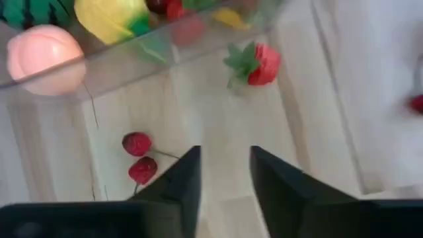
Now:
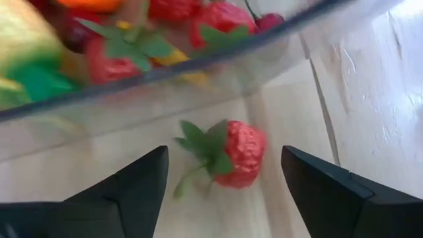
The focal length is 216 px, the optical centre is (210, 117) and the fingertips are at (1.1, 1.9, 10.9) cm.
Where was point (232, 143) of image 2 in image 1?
[258, 53]
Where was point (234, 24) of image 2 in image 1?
out of view
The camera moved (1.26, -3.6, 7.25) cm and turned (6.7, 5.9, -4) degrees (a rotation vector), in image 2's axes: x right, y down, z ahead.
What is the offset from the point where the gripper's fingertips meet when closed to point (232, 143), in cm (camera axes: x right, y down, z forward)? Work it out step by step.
In image 1: (258, 53)
Lens distortion: small
With the camera's turn undone = (258, 53) rotated by (-6.7, -5.9, 4) degrees = (237, 83)
Disparity in y = 83 - 143 = -60 px
Pixels from centre = 83 - 117 = -34 px
Depth = (focal length * move down - pixels from centre * move ahead) / disparity = (216 * (-3.6) - (-34) * 7.25) / (-60) = (-777.6 - (-246.5)) / (-60) = -531.1 / (-60) = 8.9 cm
Right of the camera = (x - centre x) * depth / focal length = (232 - 210) * 8.9 / 216 = 0.9 cm
Down from the camera = (y - centre y) * depth / focal length = (143 - 117) * 8.9 / 216 = 1.1 cm
Offset = (right, down, depth) - fingertips = (0.9, 1.1, 8.9) - (1.1, 1.9, 10.9) = (-0.2, -0.8, -2.0) cm
If I closed now, would that point be between the fingertips? maybe
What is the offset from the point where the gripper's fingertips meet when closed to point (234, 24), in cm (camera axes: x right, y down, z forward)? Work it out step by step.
In image 1: out of view, so can't triangulate
Depth by eye ≈ 9.8 cm
Right of the camera = (x - centre x) * depth / focal length = (234 - 210) * 9.8 / 216 = 1.1 cm
Down from the camera = (y - centre y) * depth / focal length = (24 - 117) * 9.8 / 216 = -4.2 cm
Offset = (right, down, depth) - fingertips = (1.1, -4.2, 9.8) - (1.1, 1.9, 10.9) = (0.0, -6.1, -1.1) cm
If I closed now, would that point be between the fingertips? no
